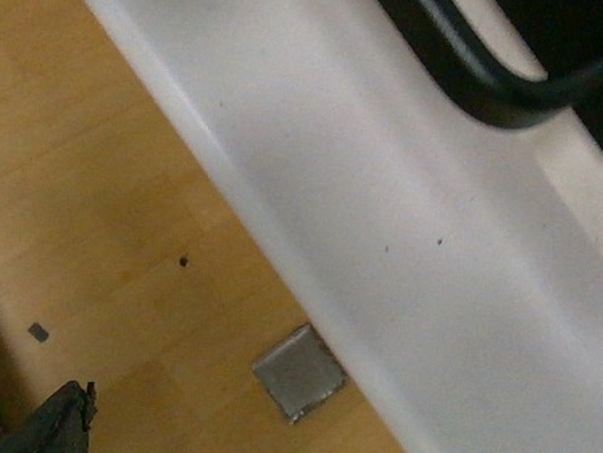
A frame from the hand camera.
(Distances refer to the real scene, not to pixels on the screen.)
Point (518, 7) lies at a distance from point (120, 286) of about 960 mm.
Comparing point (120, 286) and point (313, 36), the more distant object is point (120, 286).
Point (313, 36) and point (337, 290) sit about 121 mm from each other.
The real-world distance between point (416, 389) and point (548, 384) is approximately 64 mm.
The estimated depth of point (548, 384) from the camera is 294 mm.
